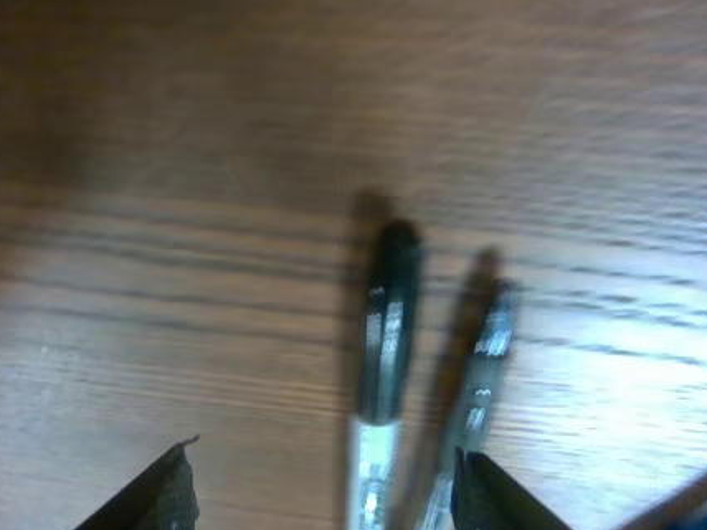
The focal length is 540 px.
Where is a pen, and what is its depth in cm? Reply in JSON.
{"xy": [392, 291], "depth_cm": 12.1}
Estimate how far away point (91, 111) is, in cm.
11.8
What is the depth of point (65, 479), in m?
0.180
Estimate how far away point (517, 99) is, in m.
0.105
